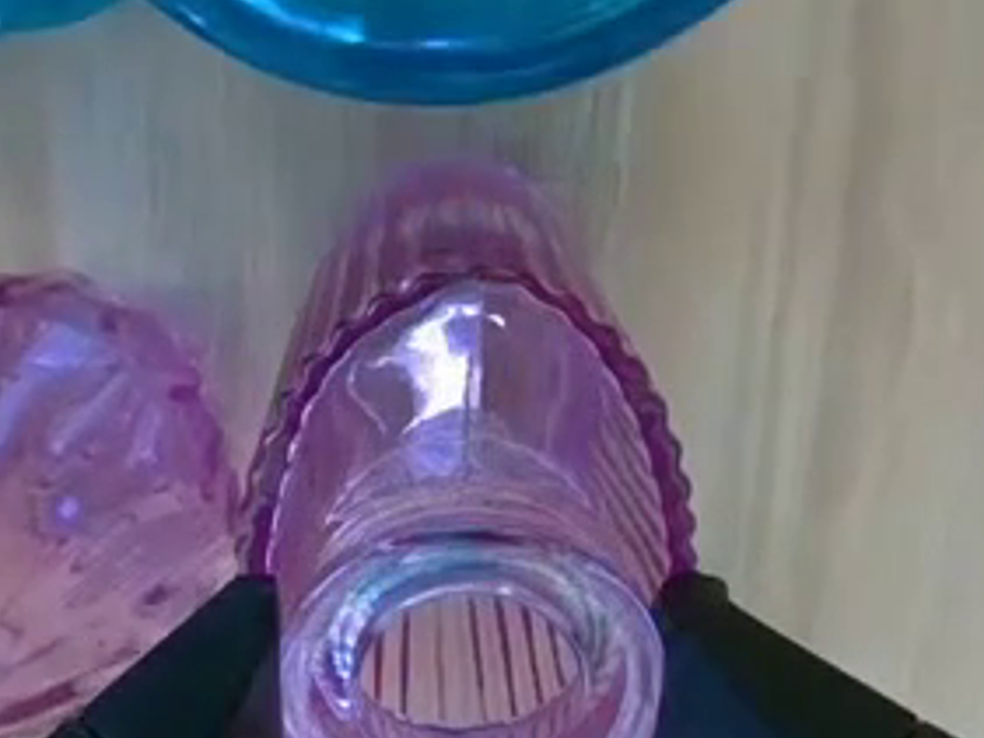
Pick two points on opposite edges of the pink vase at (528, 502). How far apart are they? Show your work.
Actual size ≈ 4.6 cm
Endpoints: (251, 560), (680, 471)
Size in pixels = √((680 − 251)² + (560 − 471)²) = 438 px
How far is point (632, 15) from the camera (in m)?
0.09
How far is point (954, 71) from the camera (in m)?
0.19
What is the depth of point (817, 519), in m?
0.22
